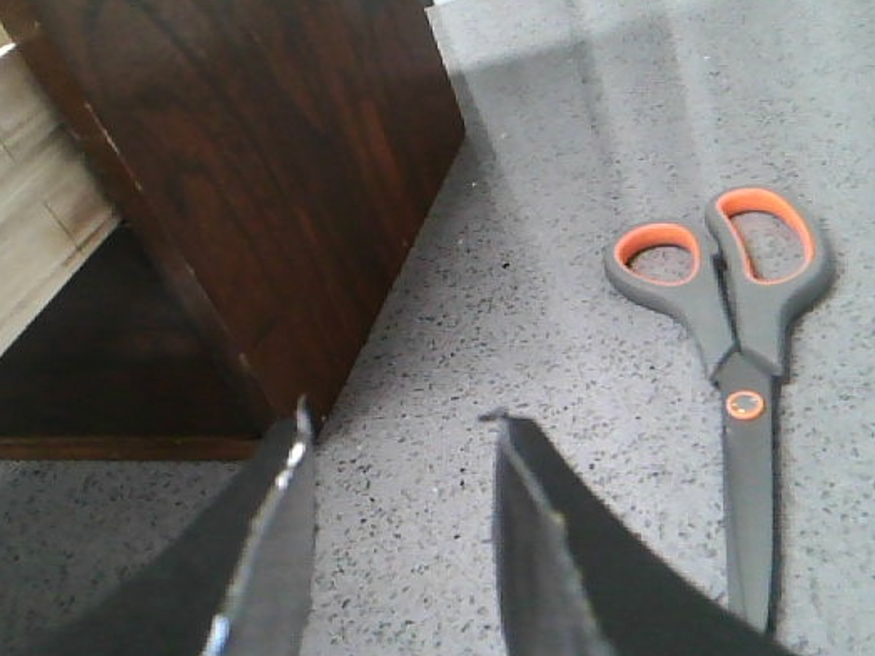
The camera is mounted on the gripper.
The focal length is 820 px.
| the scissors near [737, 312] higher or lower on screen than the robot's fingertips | higher |
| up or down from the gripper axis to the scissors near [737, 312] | down |
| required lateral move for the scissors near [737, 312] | right |
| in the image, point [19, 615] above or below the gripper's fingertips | below |
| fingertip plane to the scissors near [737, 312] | 16 cm |
